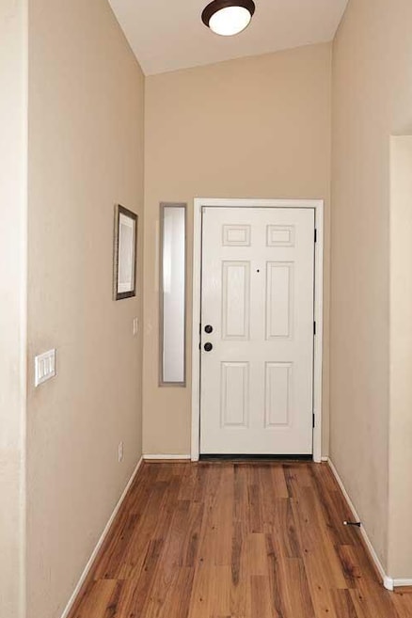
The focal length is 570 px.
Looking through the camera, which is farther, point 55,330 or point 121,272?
point 121,272

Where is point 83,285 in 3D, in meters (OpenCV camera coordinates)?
(-0.54, -0.11, 2.55)

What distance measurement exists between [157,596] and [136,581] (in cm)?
16

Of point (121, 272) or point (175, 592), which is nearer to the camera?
point (175, 592)

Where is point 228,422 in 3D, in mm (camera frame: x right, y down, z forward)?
(163, 816, 4187)

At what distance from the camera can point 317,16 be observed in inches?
136

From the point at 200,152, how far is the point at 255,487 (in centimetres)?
230

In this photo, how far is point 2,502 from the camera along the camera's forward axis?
189 cm

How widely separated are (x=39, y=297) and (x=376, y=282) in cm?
157

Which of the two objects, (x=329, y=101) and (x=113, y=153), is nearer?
(x=113, y=153)

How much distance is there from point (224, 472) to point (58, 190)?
8.10 ft

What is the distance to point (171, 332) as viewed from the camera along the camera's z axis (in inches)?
164

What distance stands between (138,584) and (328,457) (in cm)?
191

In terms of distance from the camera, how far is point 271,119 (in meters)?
3.99

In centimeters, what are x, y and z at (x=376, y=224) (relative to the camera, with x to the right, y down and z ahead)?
(83, -41, 272)

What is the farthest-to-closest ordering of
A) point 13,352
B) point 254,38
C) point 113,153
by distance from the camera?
1. point 254,38
2. point 113,153
3. point 13,352

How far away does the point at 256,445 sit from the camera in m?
4.19

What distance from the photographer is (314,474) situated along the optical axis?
12.8ft

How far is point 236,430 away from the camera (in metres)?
4.18

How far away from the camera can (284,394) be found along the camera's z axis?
13.6 ft

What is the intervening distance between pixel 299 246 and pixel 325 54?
139 cm

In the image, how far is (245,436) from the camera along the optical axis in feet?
13.7

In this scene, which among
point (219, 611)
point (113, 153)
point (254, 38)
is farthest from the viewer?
point (254, 38)
